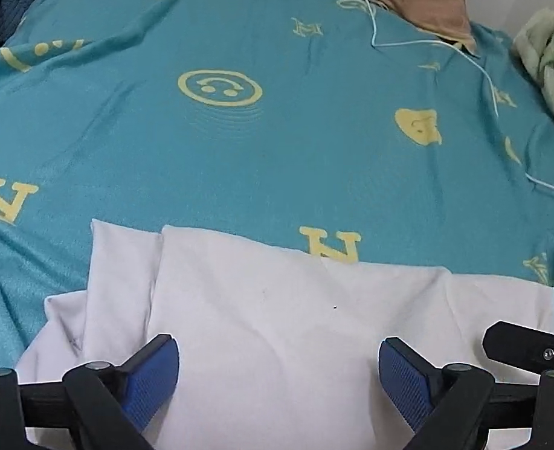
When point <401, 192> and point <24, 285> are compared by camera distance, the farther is point <401, 192>.
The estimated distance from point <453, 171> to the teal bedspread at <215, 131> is 22.3 cm.
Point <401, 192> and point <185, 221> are 17.5 cm apart.
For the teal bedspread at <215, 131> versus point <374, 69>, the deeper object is point <374, 69>.
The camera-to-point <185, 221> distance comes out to 26.2 cm.
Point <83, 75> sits 34.1 cm from the camera.
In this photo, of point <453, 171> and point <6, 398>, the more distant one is point <453, 171>.
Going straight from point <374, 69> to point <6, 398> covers 51.8 cm.
